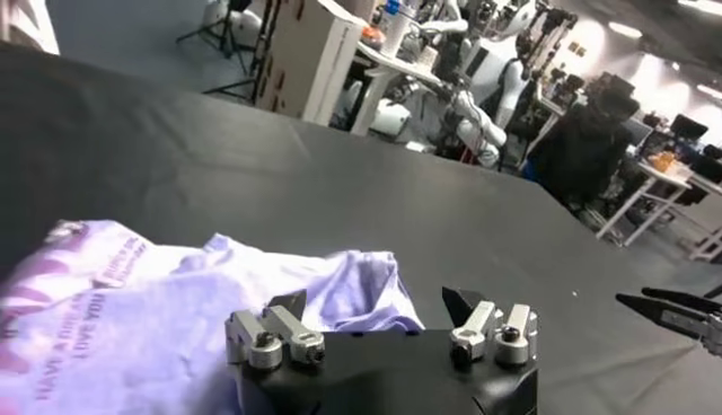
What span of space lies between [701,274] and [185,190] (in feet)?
15.506

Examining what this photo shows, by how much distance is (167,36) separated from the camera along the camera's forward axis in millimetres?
2853

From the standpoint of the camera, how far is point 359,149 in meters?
0.631

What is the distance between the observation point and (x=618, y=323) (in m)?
0.536

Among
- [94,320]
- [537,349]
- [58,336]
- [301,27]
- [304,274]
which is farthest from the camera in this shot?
[301,27]

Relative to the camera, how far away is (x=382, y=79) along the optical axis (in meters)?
1.569

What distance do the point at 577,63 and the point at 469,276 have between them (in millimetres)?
6005

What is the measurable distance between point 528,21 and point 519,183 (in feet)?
4.715

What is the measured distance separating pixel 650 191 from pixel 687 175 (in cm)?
27.8

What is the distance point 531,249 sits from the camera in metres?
0.610

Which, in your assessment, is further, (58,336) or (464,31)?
(464,31)

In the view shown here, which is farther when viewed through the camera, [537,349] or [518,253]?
[518,253]

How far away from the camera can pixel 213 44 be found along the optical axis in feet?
10.396

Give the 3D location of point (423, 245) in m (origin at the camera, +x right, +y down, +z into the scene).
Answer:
(0.080, 0.047, 0.478)

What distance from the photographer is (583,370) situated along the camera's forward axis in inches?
16.26

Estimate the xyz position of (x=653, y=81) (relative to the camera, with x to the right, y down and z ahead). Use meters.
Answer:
(3.772, -1.630, 4.727)

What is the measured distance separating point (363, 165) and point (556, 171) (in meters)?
2.568

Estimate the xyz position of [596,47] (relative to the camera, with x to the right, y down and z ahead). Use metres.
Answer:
(3.258, -2.222, 5.084)

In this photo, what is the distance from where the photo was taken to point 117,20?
269.3 centimetres

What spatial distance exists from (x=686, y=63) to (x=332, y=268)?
613.4 centimetres

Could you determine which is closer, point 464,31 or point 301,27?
point 301,27

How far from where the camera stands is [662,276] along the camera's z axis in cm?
304.9

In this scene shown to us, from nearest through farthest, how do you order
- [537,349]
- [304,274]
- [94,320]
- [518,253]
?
[94,320] → [304,274] → [537,349] → [518,253]
